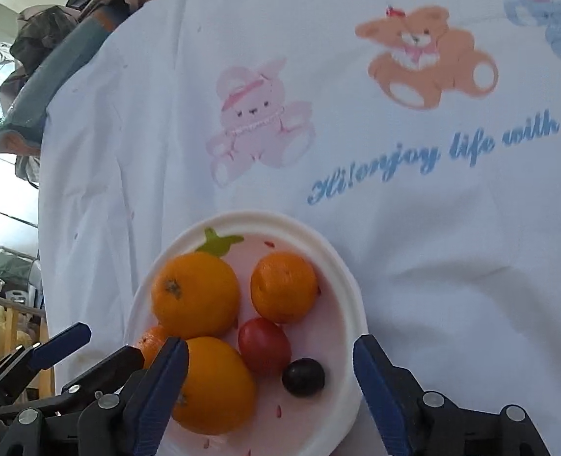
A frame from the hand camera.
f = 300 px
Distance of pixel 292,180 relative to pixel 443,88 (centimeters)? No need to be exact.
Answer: 14 cm
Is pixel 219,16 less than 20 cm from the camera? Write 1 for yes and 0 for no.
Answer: 0
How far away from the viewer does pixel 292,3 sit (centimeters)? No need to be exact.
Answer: 31 cm
